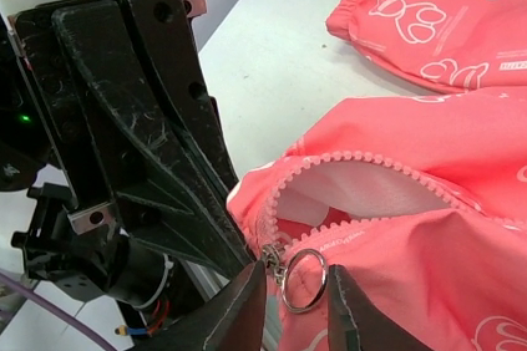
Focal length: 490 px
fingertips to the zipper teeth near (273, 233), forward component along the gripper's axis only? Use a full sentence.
Ignoring sideways offset, the zipper teeth near (273, 233) is ahead of the fingertips along the tool axis by 21 mm.
